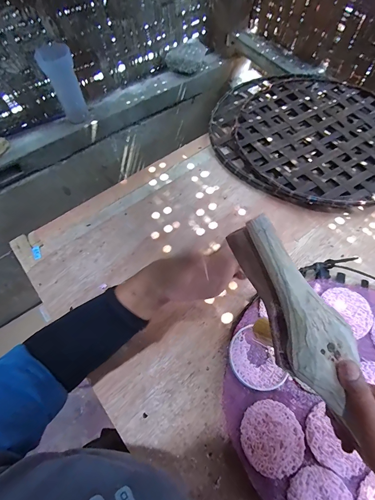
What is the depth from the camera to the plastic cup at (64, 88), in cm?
70.2
